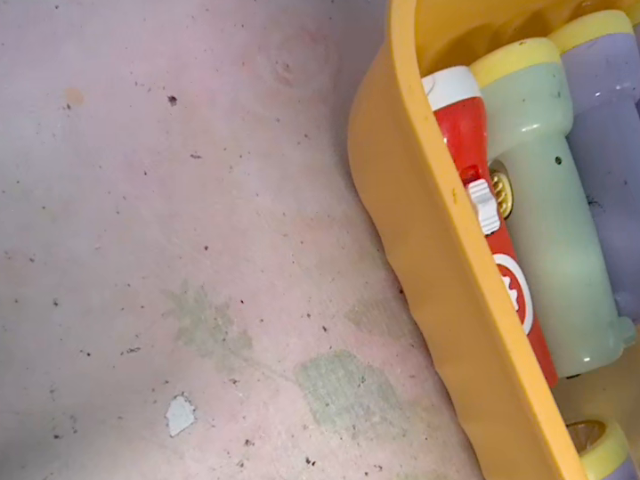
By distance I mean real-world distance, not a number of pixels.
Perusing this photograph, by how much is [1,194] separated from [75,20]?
0.209 feet

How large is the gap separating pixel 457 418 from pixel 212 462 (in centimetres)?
10.2

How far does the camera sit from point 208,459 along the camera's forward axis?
198 millimetres

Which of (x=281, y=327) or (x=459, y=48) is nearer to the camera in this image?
(x=281, y=327)

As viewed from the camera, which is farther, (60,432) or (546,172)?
(546,172)

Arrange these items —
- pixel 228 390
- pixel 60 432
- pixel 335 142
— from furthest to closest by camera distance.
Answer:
pixel 335 142
pixel 228 390
pixel 60 432

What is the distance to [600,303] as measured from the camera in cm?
23.0

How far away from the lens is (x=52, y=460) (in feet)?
0.60

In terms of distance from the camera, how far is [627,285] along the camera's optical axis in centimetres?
24.1

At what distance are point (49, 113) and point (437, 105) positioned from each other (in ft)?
0.42

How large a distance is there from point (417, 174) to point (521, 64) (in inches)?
3.14

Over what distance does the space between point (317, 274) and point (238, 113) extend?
63 millimetres

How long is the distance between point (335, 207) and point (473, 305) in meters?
0.08

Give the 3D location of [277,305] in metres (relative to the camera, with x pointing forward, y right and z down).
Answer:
(0.223, -0.016, 0.025)

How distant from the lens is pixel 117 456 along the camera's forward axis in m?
0.19

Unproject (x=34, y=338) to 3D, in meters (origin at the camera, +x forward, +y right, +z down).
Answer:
(0.192, -0.090, 0.031)

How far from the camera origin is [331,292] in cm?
23.3

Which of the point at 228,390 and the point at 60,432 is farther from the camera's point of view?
the point at 228,390

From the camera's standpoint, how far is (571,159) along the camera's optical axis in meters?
0.24

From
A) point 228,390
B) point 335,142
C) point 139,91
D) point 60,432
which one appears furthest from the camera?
point 335,142

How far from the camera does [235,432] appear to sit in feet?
0.67

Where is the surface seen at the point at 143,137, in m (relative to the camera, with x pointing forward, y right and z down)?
(0.225, -0.061, -0.031)

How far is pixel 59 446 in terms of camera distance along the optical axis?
184 millimetres
